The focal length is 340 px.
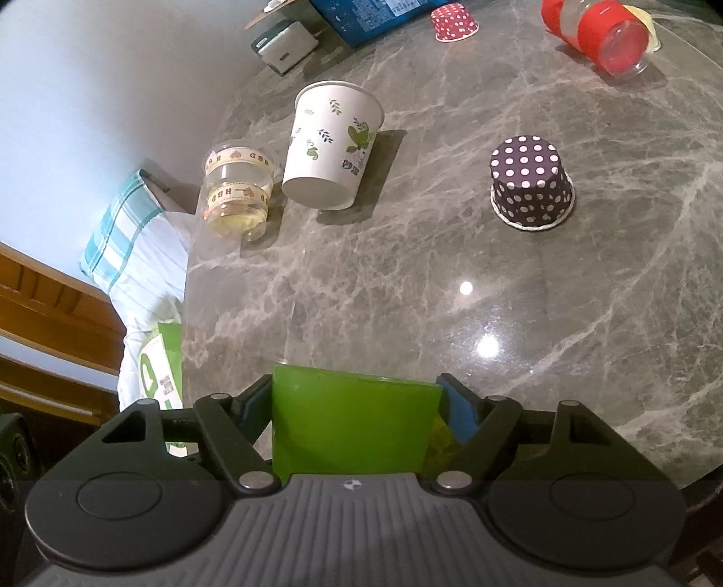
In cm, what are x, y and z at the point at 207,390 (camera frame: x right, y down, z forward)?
(-12.7, 7.4, 25.8)

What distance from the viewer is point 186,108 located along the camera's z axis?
1.858 ft

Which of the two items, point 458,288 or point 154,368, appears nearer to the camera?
point 458,288

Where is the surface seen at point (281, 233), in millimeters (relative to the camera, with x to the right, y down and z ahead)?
(-64, -59, 271)

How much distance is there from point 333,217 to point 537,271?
149 millimetres

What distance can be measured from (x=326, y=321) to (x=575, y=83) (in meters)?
0.24

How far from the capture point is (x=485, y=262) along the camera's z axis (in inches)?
6.51

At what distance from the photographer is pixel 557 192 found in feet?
0.44

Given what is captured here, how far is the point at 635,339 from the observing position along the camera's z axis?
4.35 inches

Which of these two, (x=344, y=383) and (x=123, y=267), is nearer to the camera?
(x=344, y=383)

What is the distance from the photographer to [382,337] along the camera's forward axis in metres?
0.18

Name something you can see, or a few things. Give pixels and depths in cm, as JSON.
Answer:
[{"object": "pale wall", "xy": [113, 90], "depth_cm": 46.2}, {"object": "glossy grey marble table", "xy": [519, 280], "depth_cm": 15.2}, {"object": "checked pillow", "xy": [121, 225], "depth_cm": 66.6}, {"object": "polka-dot cup", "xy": [531, 187], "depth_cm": 13.3}]

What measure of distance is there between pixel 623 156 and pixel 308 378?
7.88 inches

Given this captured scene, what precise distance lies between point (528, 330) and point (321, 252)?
5.83 inches

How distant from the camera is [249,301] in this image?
0.26 meters

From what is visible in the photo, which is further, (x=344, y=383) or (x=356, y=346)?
(x=356, y=346)

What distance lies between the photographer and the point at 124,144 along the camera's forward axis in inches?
23.02

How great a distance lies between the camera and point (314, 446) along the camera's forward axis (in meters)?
0.10
